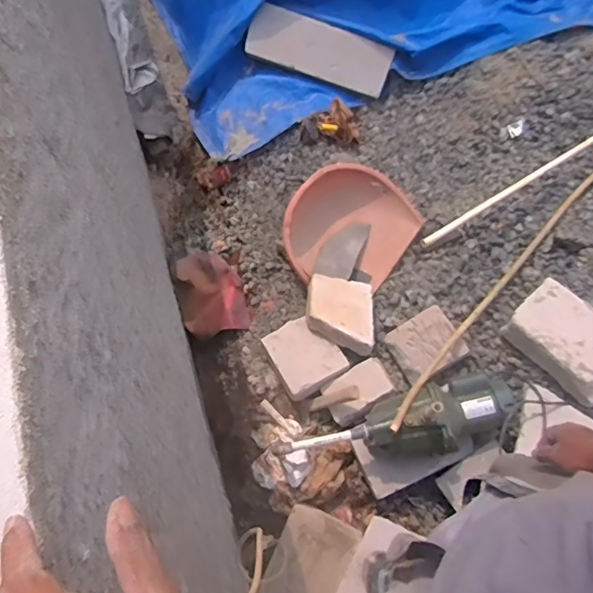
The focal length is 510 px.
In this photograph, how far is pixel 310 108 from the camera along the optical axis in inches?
74.51

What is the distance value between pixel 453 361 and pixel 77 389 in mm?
1133

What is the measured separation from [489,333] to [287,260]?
66.8 cm

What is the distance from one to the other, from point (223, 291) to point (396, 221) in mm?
596

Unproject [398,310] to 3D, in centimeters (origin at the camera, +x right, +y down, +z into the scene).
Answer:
(30.8, 4.3, 154.7)

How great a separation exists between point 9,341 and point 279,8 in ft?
5.94

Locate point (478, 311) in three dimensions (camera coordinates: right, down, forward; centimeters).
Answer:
(51.1, 4.2, 144.4)

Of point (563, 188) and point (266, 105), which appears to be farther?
point (266, 105)

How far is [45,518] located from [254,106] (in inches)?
70.51

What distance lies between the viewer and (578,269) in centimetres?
144.1

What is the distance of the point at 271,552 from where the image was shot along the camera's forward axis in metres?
1.30

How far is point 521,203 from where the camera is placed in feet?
5.03

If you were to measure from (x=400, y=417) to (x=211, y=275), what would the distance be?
77.4 cm

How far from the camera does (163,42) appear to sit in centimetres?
211.3

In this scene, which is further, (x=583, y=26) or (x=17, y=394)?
(x=583, y=26)

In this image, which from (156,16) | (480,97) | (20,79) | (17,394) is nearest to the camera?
(17,394)

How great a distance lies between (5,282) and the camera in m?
0.37

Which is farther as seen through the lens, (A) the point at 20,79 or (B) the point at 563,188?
(B) the point at 563,188

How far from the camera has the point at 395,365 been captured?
57.95 inches

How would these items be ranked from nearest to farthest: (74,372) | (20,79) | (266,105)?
(74,372), (20,79), (266,105)

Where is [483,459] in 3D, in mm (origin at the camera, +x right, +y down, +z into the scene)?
(454, 397, 1248)

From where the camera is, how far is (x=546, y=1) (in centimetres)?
177.3

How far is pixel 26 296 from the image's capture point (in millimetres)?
393
